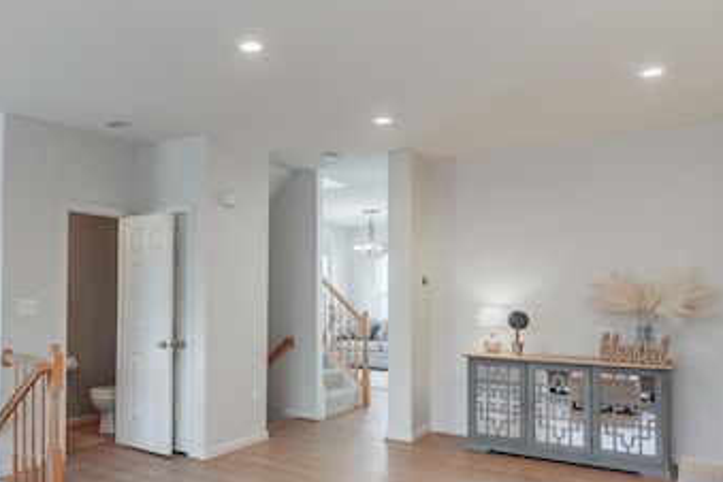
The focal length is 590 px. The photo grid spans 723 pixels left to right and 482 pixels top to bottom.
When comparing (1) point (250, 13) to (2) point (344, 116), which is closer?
(1) point (250, 13)

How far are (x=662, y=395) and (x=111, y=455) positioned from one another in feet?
14.1

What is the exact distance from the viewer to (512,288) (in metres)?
5.61

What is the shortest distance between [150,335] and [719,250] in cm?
461

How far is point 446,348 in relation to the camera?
5812 mm

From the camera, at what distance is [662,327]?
16.7ft

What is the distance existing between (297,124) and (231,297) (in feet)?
5.13

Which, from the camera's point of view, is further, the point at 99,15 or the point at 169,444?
the point at 169,444

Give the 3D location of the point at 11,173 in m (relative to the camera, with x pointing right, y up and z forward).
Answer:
(-2.64, 0.50, 4.15)

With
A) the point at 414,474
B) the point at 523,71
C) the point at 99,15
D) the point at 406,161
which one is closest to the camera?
the point at 99,15

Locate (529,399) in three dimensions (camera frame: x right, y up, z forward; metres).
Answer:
(1.34, -1.33, 4.99)

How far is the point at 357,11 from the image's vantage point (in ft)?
9.26

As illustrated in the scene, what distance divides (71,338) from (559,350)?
5.10 meters

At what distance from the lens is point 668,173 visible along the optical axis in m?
5.21

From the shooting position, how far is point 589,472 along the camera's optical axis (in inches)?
184

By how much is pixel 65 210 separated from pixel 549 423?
4.29 metres

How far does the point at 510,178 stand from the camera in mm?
5733

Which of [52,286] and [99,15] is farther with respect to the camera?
[52,286]

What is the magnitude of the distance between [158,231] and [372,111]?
2.01 m

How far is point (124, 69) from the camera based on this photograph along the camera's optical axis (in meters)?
3.40

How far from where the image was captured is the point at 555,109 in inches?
177

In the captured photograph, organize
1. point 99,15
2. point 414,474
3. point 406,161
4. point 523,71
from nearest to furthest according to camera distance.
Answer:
point 99,15
point 523,71
point 414,474
point 406,161

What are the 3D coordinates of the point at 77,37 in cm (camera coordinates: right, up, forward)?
(-149, 105, 296)
